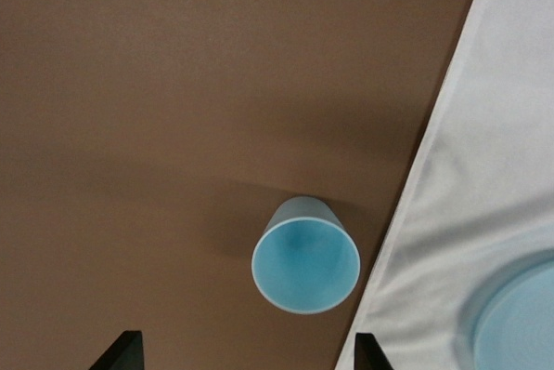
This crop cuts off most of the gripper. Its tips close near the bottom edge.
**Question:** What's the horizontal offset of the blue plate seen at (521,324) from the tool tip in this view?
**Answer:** right: 25.7 centimetres

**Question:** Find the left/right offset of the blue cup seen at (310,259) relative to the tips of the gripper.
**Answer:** right: 4.6 centimetres

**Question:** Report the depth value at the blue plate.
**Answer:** 35.3 centimetres

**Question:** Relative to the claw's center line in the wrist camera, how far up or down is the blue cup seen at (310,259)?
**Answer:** up: 0.8 centimetres

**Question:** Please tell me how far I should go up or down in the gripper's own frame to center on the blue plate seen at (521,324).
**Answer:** down: 6.1 centimetres

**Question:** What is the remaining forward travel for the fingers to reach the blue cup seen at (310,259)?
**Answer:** 16.9 centimetres

